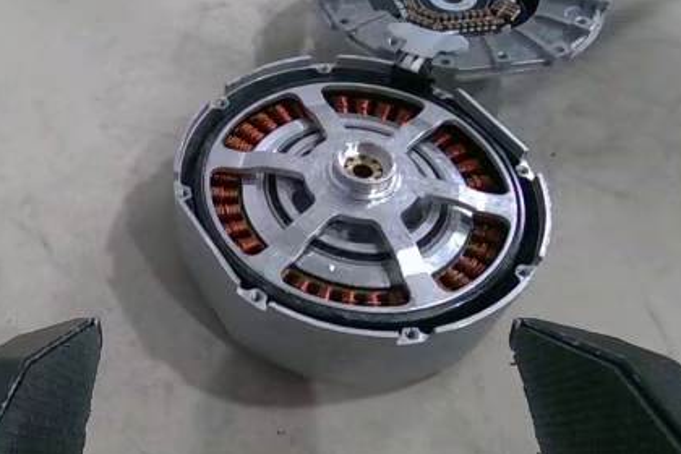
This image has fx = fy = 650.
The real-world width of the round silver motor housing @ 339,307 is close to 9.2 cm.
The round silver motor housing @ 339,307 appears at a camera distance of 14.4 cm.
